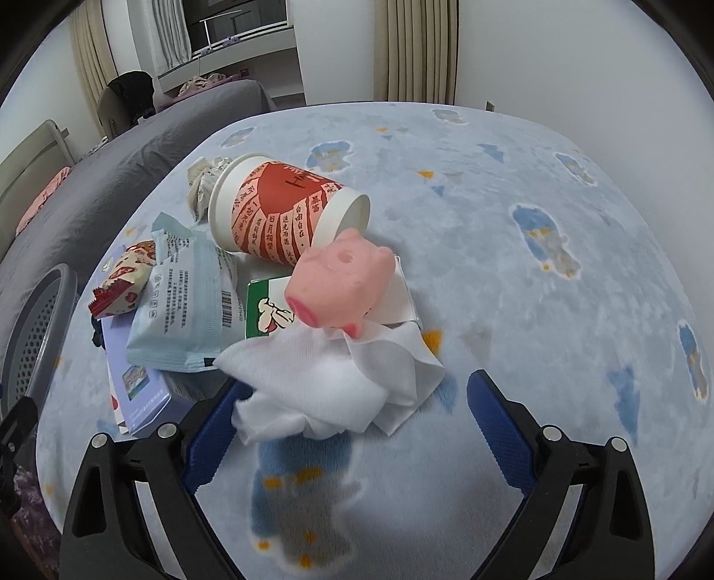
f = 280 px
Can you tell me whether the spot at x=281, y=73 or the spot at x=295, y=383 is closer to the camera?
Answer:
The spot at x=295, y=383.
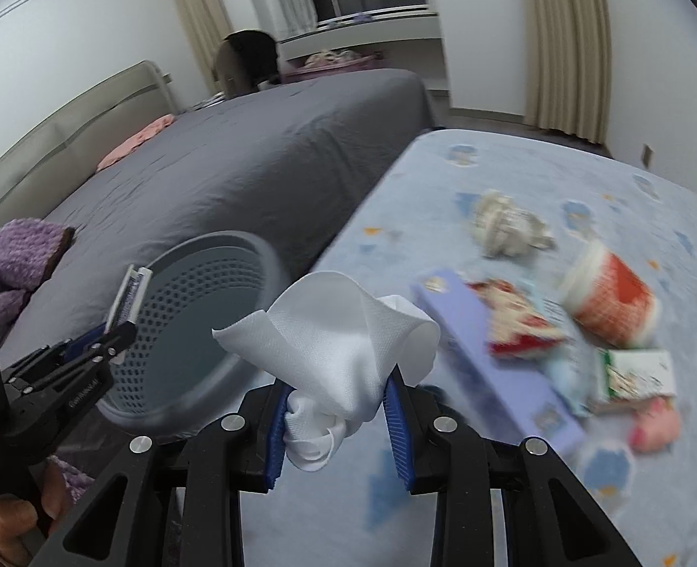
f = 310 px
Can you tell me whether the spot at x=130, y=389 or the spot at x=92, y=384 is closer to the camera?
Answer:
The spot at x=92, y=384.
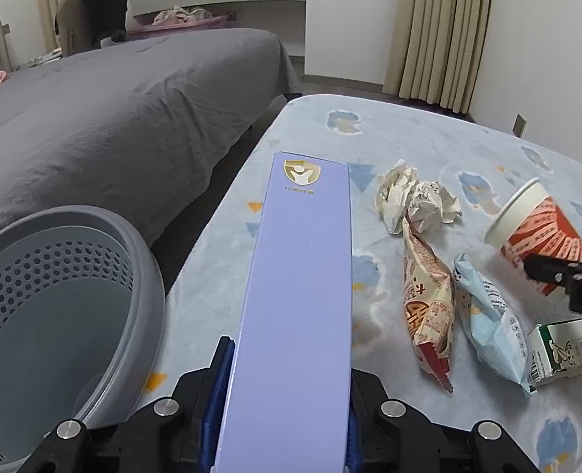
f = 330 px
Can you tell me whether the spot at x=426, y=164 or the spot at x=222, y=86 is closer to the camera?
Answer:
The spot at x=426, y=164.
